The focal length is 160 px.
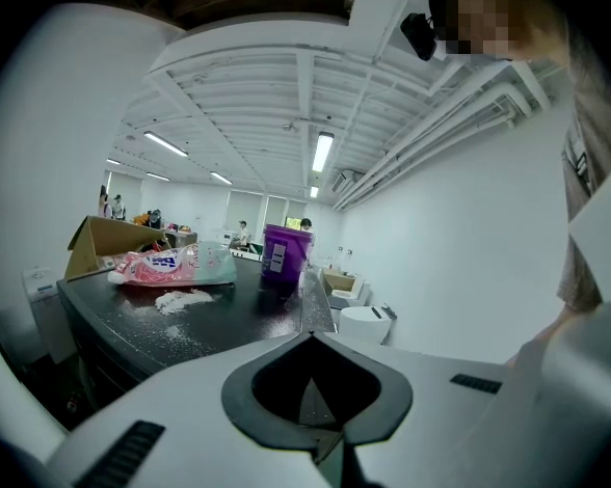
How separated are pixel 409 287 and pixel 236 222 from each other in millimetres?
4468

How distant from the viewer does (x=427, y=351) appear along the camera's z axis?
107.3 centimetres

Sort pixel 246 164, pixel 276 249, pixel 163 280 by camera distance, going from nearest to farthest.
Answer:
pixel 163 280 → pixel 276 249 → pixel 246 164

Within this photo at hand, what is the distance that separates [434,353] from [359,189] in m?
3.106

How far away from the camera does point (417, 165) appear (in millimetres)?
1801

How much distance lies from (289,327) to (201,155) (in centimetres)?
472.4

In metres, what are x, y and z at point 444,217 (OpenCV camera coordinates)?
(1.403, -0.292, 1.287)

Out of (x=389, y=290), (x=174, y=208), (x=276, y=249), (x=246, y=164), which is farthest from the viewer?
(x=174, y=208)

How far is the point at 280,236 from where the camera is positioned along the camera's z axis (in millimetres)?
451

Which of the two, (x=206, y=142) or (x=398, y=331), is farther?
(x=206, y=142)

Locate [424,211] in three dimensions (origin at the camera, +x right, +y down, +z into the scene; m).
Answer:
(1.409, -0.410, 1.600)

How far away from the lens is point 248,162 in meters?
3.710

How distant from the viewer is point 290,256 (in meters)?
0.462

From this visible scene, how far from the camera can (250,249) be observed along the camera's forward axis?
4456 mm

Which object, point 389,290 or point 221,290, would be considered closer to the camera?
point 221,290

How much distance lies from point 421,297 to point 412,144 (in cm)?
171.6

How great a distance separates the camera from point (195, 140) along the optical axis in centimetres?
262.6

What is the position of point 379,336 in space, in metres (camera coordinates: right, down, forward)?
(0.933, 1.158, 1.667)

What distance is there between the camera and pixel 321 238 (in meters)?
4.523

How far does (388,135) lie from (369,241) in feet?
6.072

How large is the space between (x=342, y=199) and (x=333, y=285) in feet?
7.778

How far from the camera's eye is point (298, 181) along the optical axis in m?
4.311

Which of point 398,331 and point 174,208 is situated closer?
point 398,331
